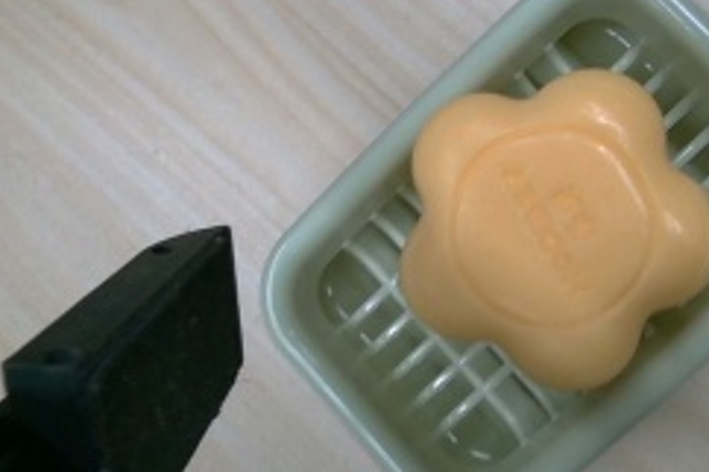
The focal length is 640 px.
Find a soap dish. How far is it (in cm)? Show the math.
Position in the image: (329, 250)
Edge pixels: (417, 101), (682, 379)
Apparent size = sqrt((682 - 417)^2 + (379 - 101)^2) = 384 px
Actual size ≈ 8.8 cm
Distance = focal length * actual size / apparent size = 640 * 8.8 / 384 = 14.7 cm
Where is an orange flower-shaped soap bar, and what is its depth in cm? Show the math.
Position in the image: (558, 224)
Edge pixels: (442, 332), (658, 108)
Apparent size = sqrt((658 - 442)^2 + (332 - 108)^2) = 311 px
Actual size ≈ 6.3 cm
Distance = focal length * actual size / apparent size = 640 * 6.3 / 311 = 13.0 cm
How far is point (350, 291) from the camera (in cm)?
16.2
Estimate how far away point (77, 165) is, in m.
0.197
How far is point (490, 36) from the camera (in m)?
0.154
